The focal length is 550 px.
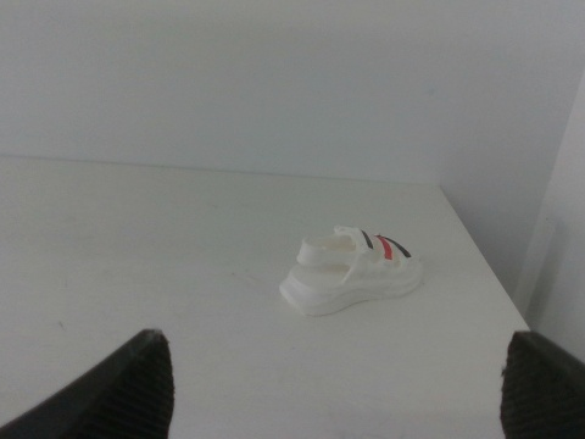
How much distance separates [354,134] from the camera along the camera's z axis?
0.636 meters

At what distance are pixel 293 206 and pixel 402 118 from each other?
171mm

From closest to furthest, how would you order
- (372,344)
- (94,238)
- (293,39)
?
(372,344) < (94,238) < (293,39)

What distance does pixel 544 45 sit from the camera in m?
0.605

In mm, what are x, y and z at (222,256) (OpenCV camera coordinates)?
(-60, 32, 471)

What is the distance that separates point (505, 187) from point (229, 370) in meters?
0.468

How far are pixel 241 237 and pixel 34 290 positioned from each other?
17.7 cm

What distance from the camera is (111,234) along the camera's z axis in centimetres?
49.0

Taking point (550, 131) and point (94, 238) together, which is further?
point (550, 131)

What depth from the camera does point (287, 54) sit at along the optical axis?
0.594 metres

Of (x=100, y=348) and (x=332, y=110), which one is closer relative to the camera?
(x=100, y=348)

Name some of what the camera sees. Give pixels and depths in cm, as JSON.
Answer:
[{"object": "shoe", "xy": [351, 272], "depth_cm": 40.7}, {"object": "worktop", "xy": [104, 256], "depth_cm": 45.5}]

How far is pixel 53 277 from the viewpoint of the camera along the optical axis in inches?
16.64

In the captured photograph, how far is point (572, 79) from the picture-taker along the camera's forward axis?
62.3 cm

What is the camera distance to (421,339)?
39.0 centimetres

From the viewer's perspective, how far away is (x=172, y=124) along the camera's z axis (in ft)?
2.033

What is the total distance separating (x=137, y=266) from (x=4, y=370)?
134mm

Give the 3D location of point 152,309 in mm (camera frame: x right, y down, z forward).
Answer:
(-100, 64, 396)
